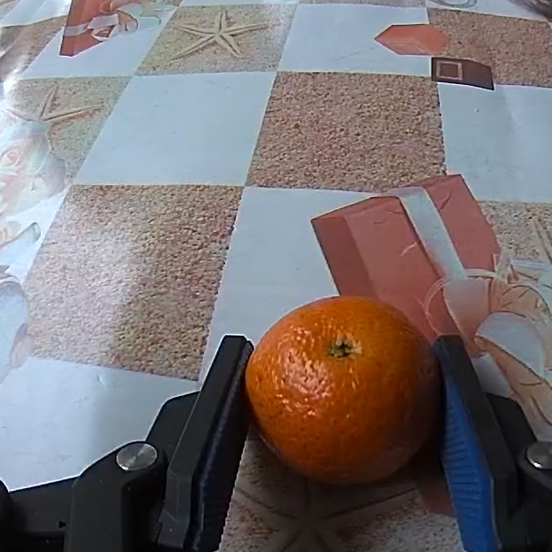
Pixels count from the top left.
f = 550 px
the larger orange near (340,379) z-depth (cm): 9
width across the larger orange near (340,379) (cm): 3
